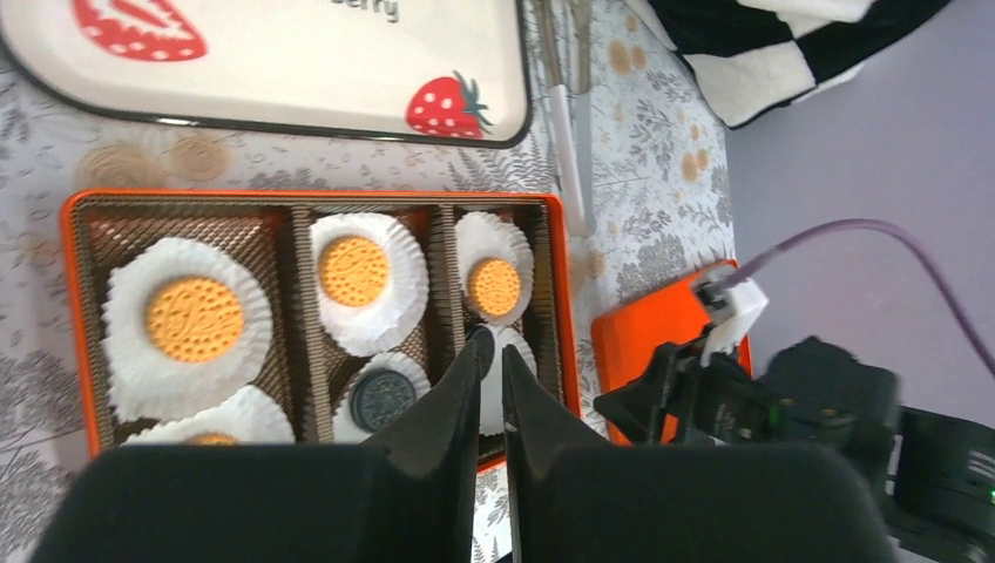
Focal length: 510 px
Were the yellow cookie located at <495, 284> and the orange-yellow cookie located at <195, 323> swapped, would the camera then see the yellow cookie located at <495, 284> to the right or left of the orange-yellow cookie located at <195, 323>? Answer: Left
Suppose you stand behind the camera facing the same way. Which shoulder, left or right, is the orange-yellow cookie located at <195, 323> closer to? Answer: Left
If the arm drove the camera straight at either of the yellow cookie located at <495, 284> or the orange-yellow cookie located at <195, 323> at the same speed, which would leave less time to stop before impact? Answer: The orange-yellow cookie
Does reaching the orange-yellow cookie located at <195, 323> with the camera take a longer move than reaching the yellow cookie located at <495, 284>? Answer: No
